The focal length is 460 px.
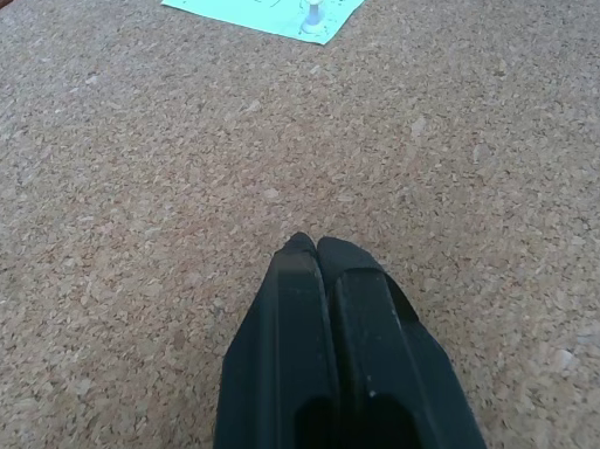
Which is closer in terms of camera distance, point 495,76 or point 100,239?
point 100,239

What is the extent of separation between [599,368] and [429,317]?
3.2cm

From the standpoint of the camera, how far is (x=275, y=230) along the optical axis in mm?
114

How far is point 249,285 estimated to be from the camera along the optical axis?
0.10 m

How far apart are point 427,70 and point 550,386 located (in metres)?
0.10

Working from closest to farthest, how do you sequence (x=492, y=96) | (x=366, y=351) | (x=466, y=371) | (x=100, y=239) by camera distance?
(x=366, y=351), (x=466, y=371), (x=100, y=239), (x=492, y=96)

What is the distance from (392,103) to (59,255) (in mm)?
102

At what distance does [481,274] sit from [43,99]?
0.15 m

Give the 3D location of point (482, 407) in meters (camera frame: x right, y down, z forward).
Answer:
(0.034, 0.034, 0.088)

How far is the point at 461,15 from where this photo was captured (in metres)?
0.16

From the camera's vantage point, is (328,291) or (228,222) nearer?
(328,291)

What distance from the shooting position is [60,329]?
101 millimetres

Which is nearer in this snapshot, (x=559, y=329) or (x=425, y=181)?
(x=559, y=329)

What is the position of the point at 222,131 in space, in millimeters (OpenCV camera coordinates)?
(-23, -28, 135)

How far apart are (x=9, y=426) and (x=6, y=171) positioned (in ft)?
0.25

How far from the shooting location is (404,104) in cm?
13.7

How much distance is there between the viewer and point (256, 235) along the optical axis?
0.11m

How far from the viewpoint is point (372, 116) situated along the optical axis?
0.14 meters

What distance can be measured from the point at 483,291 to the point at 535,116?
0.06 m

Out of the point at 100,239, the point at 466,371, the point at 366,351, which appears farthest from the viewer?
the point at 100,239

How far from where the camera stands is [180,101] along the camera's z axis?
0.476ft

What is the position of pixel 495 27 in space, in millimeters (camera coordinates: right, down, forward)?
(67, -68, 158)

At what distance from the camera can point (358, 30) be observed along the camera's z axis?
6.35 inches
